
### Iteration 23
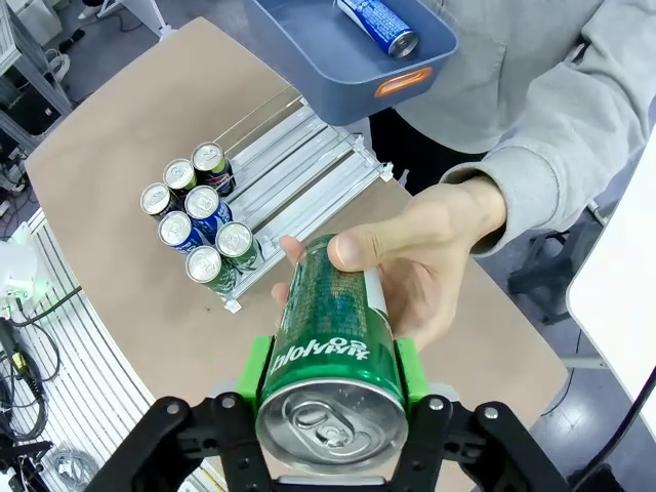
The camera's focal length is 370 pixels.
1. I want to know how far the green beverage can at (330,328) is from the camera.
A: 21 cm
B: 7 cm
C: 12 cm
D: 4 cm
C: 12 cm
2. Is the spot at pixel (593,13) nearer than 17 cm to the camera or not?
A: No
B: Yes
A: No
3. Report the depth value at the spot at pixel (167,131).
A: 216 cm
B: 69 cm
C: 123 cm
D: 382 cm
B: 69 cm
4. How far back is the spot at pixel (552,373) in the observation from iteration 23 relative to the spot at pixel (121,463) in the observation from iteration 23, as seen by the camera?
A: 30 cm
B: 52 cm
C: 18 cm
B: 52 cm
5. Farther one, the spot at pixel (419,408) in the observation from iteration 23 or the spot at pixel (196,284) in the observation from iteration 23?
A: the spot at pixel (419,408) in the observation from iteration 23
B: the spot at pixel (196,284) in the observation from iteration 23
B: the spot at pixel (196,284) in the observation from iteration 23

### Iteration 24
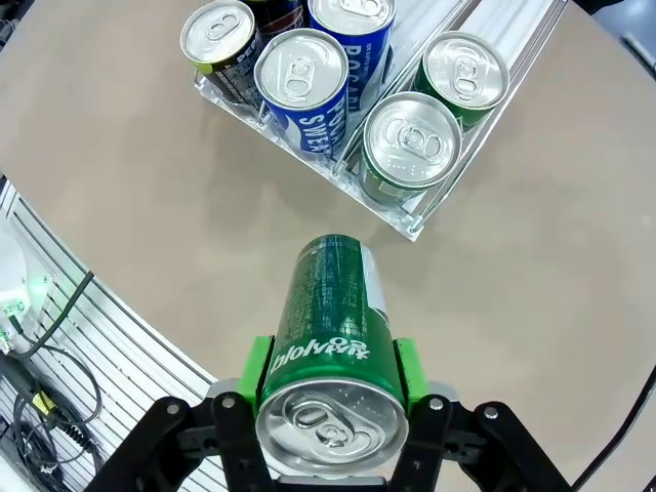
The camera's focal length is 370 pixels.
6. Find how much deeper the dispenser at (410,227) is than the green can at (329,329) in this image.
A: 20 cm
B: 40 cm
A: 20 cm
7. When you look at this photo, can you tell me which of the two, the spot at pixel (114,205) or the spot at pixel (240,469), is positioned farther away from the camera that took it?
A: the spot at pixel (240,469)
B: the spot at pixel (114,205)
B: the spot at pixel (114,205)

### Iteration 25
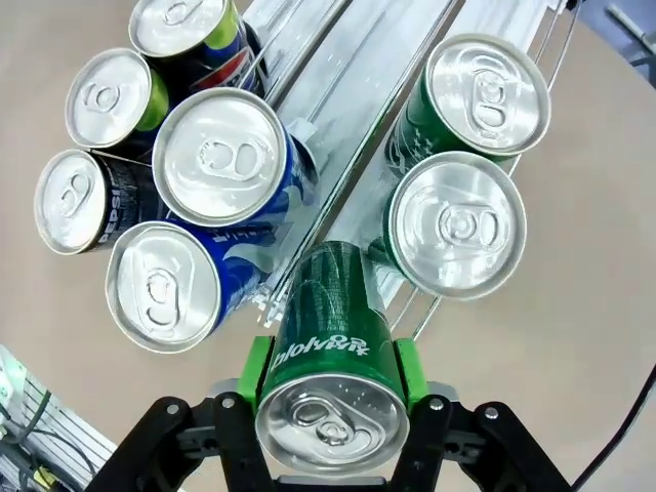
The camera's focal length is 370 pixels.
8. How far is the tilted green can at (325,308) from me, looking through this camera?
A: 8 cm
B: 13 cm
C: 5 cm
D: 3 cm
B: 13 cm
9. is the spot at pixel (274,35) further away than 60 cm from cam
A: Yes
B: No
B: No
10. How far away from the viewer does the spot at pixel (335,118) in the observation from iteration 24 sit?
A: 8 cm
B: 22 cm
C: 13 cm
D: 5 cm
B: 22 cm
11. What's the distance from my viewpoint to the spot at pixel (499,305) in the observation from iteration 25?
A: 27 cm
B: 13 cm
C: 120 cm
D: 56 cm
A: 27 cm
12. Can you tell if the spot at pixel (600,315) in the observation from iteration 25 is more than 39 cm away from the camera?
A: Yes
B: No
B: No
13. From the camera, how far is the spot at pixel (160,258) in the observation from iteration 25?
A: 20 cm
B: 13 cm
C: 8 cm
B: 13 cm
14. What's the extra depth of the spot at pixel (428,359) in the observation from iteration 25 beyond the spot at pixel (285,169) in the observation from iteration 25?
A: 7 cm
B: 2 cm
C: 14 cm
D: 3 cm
C: 14 cm
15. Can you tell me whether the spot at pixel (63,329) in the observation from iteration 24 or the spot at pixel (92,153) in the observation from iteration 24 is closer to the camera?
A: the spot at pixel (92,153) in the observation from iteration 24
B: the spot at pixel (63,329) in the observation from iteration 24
A: the spot at pixel (92,153) in the observation from iteration 24
